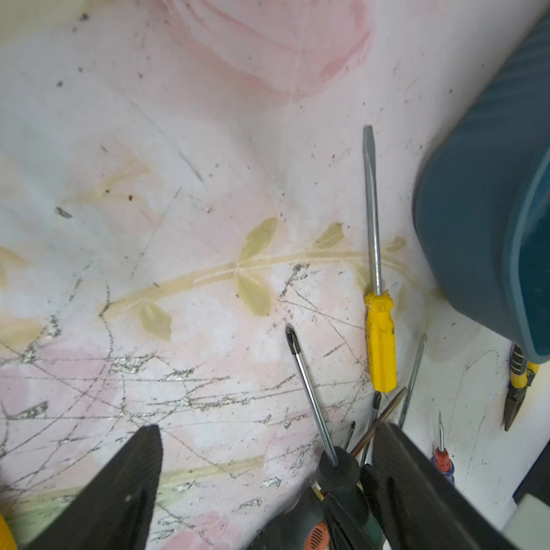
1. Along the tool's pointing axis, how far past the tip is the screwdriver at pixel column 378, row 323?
10 cm
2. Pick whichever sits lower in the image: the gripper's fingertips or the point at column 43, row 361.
the gripper's fingertips
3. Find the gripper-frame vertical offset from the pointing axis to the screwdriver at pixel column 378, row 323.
3 cm down
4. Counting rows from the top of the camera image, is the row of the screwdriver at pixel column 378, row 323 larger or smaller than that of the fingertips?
smaller
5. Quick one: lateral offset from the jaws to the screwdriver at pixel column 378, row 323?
7 cm right
